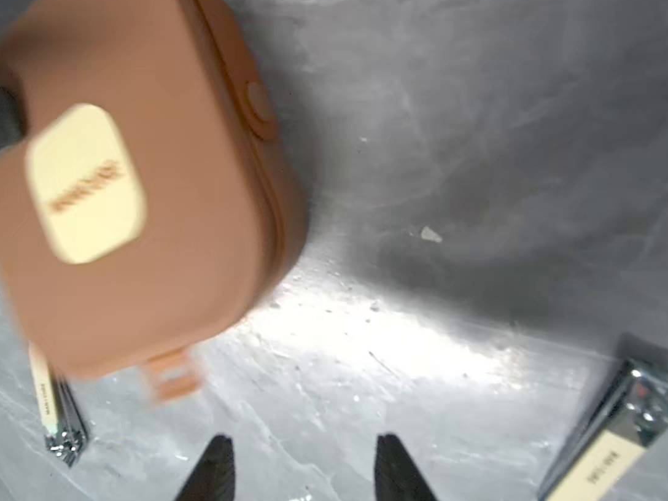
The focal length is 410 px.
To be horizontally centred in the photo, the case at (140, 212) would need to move right.
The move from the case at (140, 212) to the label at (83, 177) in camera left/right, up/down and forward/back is 0.018 meters left, 0.010 meters up and 0.005 meters forward.
